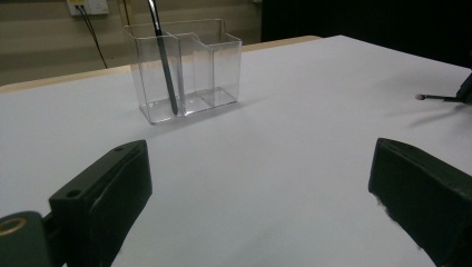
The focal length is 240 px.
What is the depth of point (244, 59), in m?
0.498
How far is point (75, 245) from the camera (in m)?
0.057
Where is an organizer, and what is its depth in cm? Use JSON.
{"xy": [202, 50], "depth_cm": 27.3}
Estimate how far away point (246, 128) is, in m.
0.293
